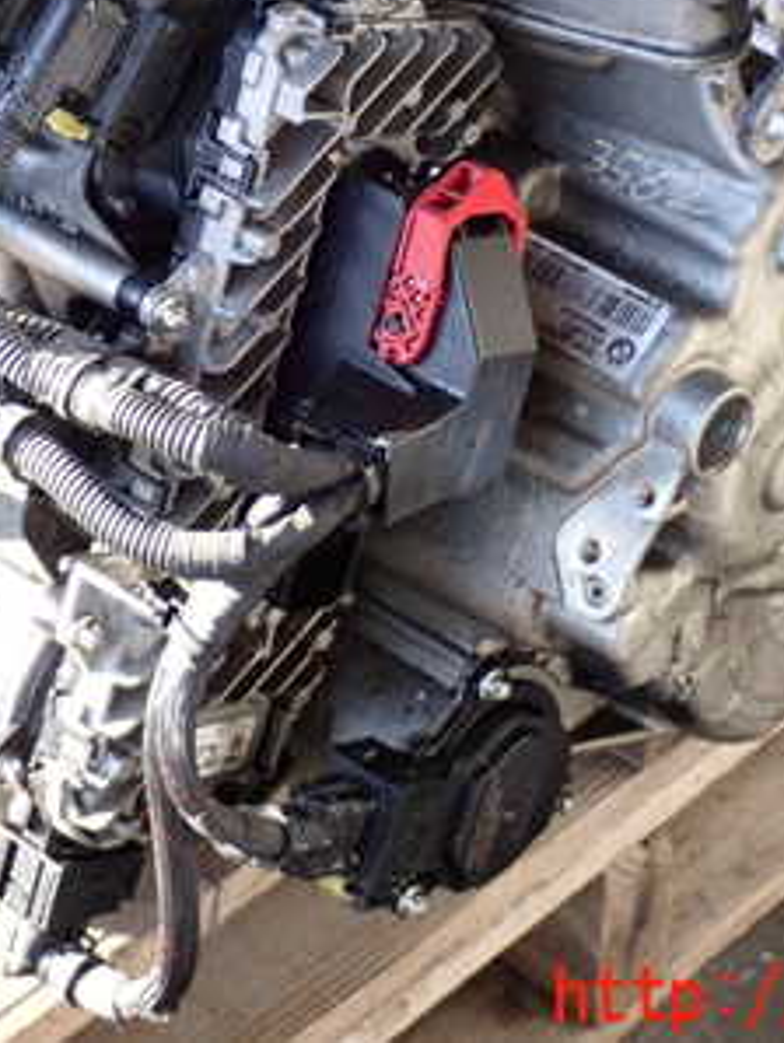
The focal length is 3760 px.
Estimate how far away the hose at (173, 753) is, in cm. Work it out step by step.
Edges: (326, 492), (116, 1024)
Real size ≈ 19.1 cm
Size in pixels = √((326 − 116)² + (1024 − 492)²) = 572 px
Depth = focal length × real size ÷ size in pixels = 3760 × 19.1 ÷ 572 = 125.6 cm
